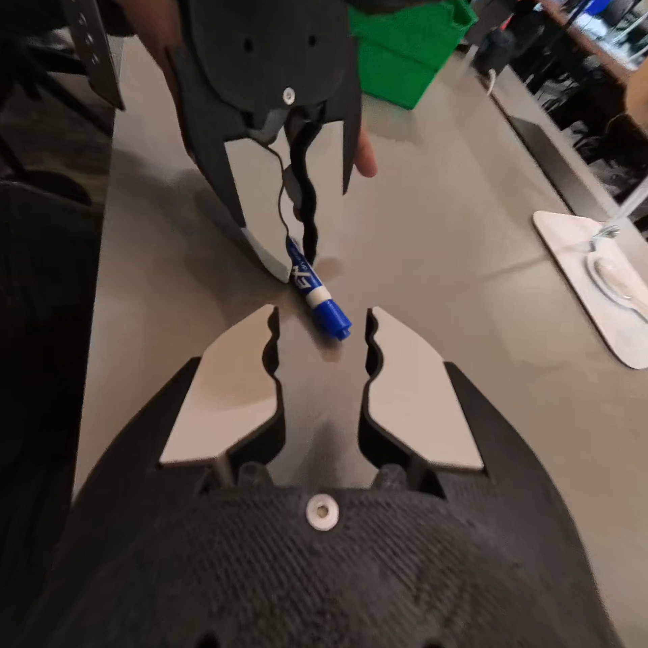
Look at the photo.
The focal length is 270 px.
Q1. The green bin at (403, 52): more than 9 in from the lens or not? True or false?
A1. true

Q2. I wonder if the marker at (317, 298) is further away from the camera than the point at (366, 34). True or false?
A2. false

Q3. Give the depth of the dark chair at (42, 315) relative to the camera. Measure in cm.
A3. 20.9 cm

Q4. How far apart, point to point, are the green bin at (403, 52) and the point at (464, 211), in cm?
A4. 20.3 cm

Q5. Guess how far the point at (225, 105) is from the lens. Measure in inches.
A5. 4.7 in

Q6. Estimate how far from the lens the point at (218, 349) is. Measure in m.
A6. 0.096 m

